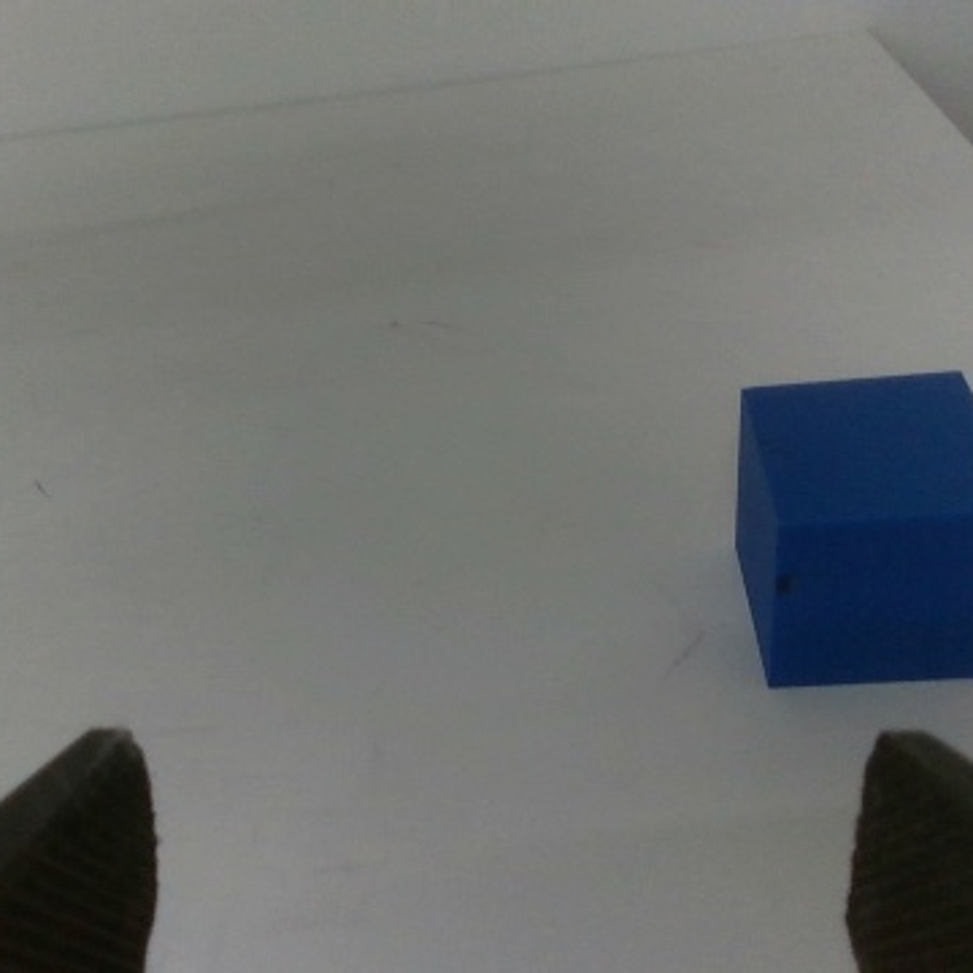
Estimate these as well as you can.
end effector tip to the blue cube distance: 16 cm
